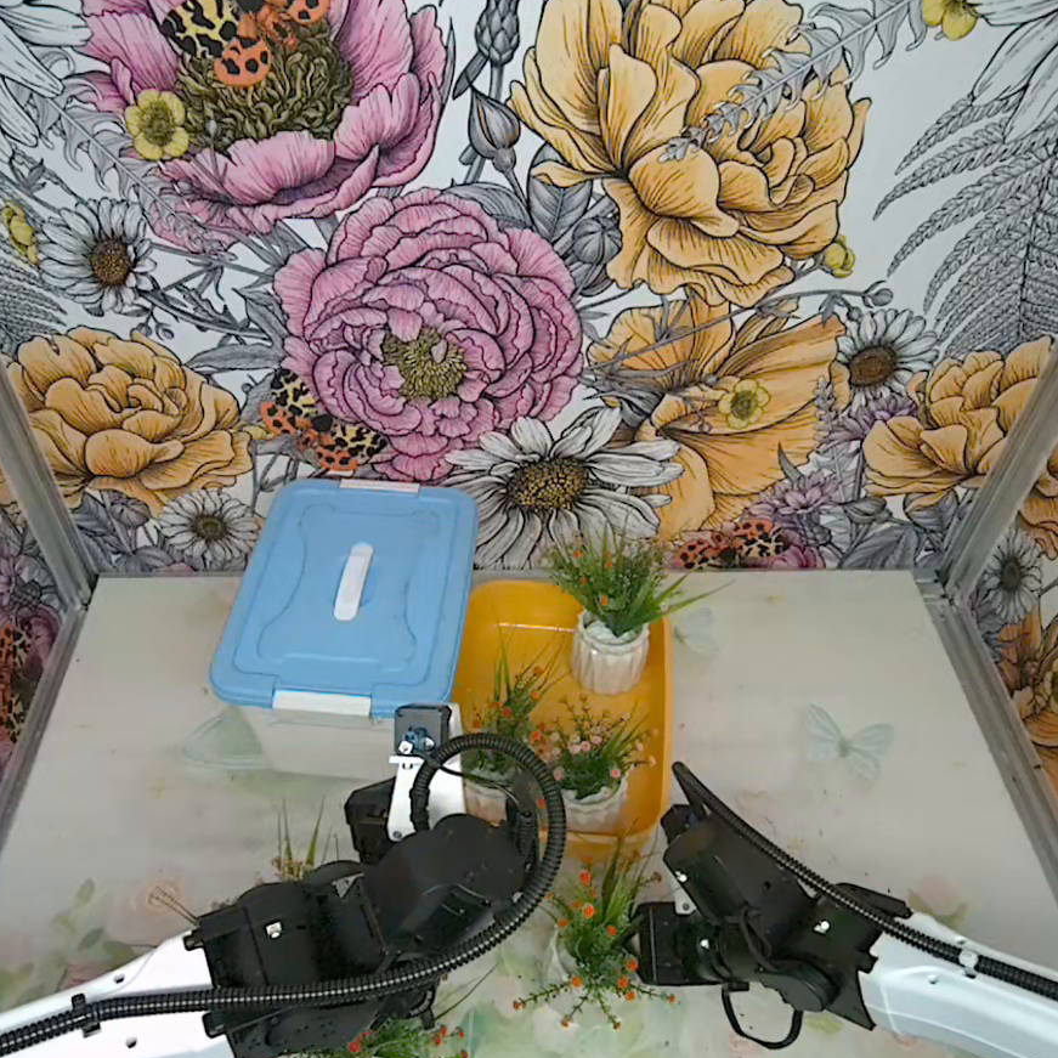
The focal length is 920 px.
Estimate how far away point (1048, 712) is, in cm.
109.8
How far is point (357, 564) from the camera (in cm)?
100.3
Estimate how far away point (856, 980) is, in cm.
57.6
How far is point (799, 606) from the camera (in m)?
1.235
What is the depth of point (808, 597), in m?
1.241
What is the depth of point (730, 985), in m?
0.715
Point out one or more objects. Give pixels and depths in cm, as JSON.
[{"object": "blue lid storage box", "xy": [350, 600], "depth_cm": 96.8}]
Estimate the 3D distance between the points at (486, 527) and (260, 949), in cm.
83.0
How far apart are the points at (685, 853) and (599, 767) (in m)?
0.216
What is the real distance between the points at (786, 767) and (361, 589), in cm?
52.4
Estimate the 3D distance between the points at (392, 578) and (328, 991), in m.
0.603
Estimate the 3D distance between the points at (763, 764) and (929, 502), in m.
0.438
